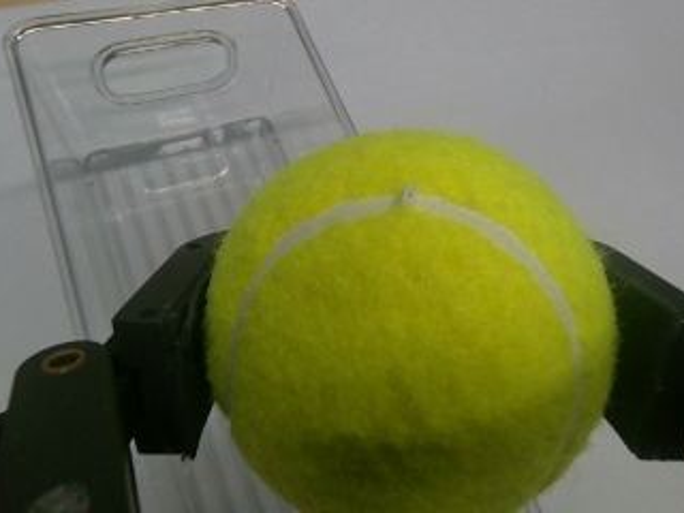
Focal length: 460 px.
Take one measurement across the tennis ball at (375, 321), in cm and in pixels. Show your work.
True size ~ 6.3 cm
Endpoints: (206, 321), (614, 321)
Apparent size = 614 - 206 = 408 px
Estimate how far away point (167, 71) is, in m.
0.248
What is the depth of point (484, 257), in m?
0.061
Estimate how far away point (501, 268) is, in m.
0.062
